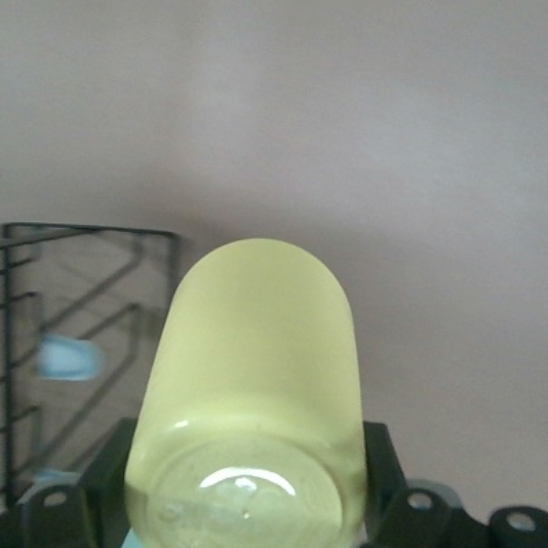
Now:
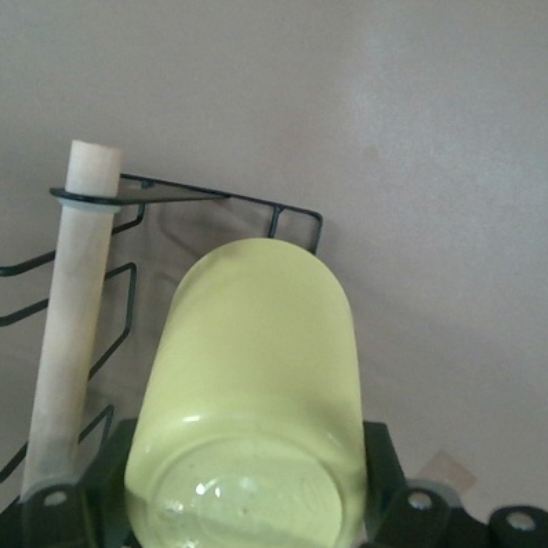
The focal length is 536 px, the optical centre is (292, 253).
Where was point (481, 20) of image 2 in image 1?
[276, 61]
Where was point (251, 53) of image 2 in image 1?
[102, 113]
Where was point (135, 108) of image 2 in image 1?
[20, 168]
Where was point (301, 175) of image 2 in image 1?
[156, 204]
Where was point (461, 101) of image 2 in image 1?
[271, 128]
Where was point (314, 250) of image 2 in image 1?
[175, 263]
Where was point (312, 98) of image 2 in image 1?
[154, 142]
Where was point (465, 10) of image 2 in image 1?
[263, 55]
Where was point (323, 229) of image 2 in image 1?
[180, 245]
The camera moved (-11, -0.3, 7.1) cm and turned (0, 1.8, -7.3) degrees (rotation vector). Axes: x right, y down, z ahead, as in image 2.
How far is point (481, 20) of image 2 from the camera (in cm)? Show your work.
Match in image 1: (276, 61)
Lens distortion: small
Corrected for the turn = (276, 61) rotated by (0, -1.8, 7.3) degrees = (284, 59)
Parallax in x = 284 - 481 = -197 px
Pixels from centre = 284 - 292 = -8 px
Depth = (focal length · move right - pixels from centre · move ahead) / parallax = (536 · (-11) - (-8) · 7.1) / (-197) = (-5896 - (-56.8)) / (-197) = -5839.2 / (-197) = 29.6 cm
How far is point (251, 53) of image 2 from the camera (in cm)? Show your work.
Match in image 1: (102, 113)
Lens distortion: small
Corrected for the turn = (102, 113) rotated by (0, -1.8, 7.3) degrees = (103, 87)
Parallax in x = 103 - 251 = -148 px
Pixels from centre = 103 - 292 = -189 px
Depth = (focal length · move right - pixels from centre · move ahead) / parallax = (536 · (-11) - (-189) · 7.1) / (-148) = (-5896 - (-1341.9)) / (-148) = -4554.1 / (-148) = 30.8 cm
